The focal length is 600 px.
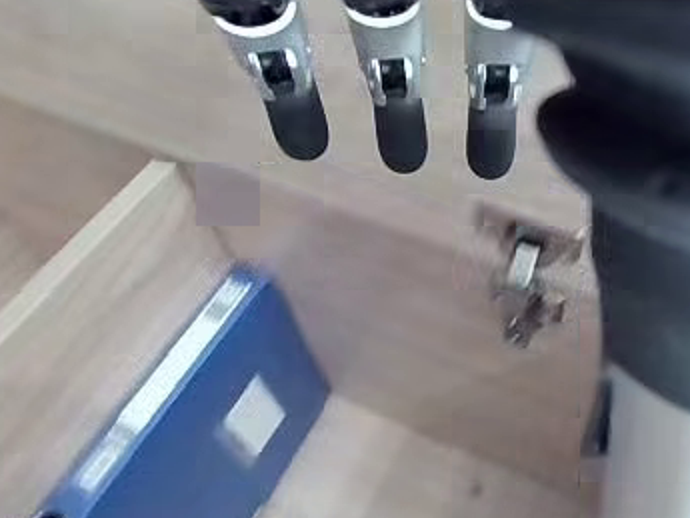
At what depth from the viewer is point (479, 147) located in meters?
0.185

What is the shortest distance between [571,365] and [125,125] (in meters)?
0.322

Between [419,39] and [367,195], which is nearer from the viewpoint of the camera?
[419,39]

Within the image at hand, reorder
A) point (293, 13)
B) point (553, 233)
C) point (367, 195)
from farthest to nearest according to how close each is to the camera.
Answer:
point (367, 195)
point (553, 233)
point (293, 13)

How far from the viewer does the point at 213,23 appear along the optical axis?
0.322 metres

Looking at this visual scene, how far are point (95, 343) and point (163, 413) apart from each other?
64 millimetres

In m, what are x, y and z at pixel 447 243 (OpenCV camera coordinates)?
(0.057, -0.009, 0.331)

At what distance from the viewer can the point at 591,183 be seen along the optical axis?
0.283ft

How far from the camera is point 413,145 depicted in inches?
8.41

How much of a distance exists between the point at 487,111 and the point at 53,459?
0.373 metres

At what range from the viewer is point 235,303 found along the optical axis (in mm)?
479

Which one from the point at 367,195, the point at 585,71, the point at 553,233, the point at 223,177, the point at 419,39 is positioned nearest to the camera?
the point at 585,71

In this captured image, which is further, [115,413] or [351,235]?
[115,413]

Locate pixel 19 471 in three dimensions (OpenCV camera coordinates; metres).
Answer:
(-0.187, 0.125, 0.403)

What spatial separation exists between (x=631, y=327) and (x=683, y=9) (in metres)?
0.061

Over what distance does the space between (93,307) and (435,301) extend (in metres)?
0.209

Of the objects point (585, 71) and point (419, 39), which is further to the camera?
point (419, 39)

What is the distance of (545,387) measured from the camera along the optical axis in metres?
0.401

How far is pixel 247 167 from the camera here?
1.259 feet

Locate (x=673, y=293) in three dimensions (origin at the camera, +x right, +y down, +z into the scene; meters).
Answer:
(0.053, 0.005, 0.091)

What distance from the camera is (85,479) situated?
0.416m

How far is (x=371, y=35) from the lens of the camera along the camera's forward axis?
0.532 feet

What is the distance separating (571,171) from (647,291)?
0.025 metres
